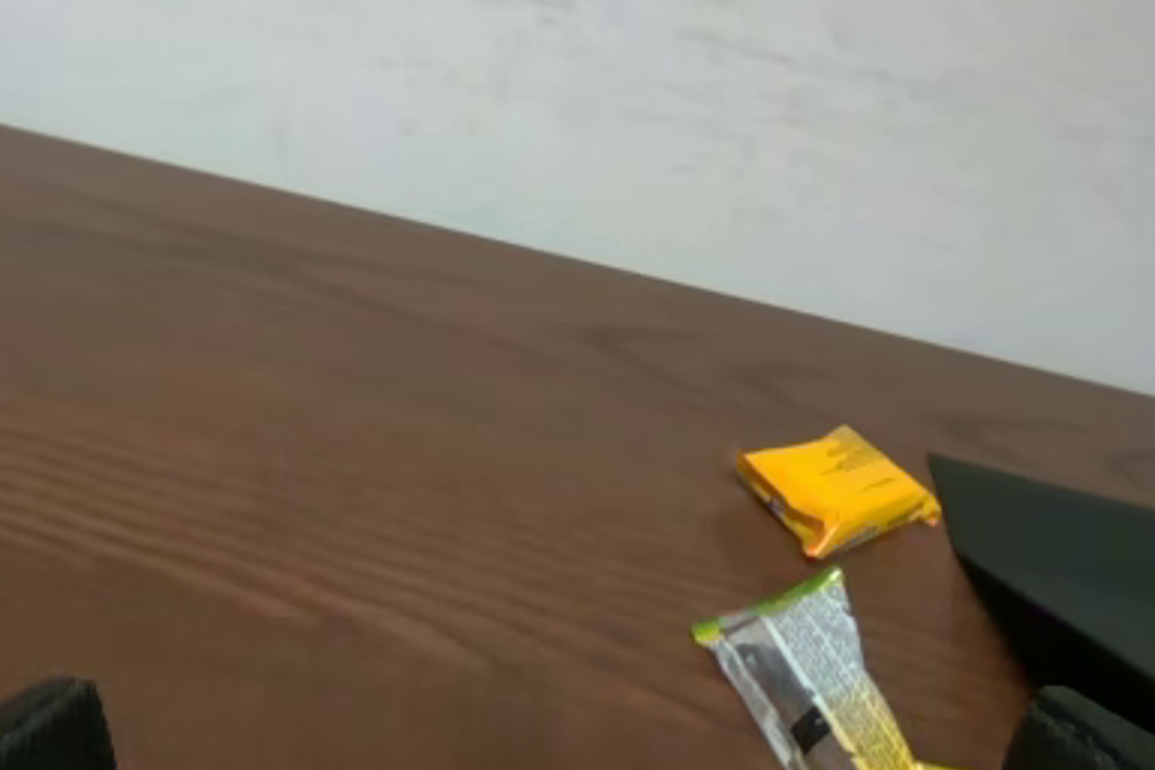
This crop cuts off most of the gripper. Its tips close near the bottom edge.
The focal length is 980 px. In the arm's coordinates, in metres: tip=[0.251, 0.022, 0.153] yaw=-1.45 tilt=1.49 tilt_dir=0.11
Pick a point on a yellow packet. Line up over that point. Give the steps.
Yellow packet: pixel (828, 482)
Going straight down, the gripper lands: below the image
Offset right in the image ≈ 0.145 m
Offset up in the image ≈ 0.268 m
Image right, in the arm's axes = (cos(yaw), sin(yaw)) = (cos(-1.45), sin(-1.45)) = (0.121, -0.993)
Image up, in the arm's axes = (-sin(yaw), cos(yaw)) = (0.993, 0.121)
Move = offset right · image right + offset up · image up = 0.145 · (0.121, -0.993) + 0.268 · (0.993, 0.121) = (0.284, -0.112) m
Target = tip + move = (0.251, 0.022) + (0.284, -0.112) = (0.535, -0.090) m
Distance to move = √(0.284² + (-0.112)²) = 0.305 m
Lined up to begin with (within 0.02 m)? 0.305 ≥ 0.02, so no
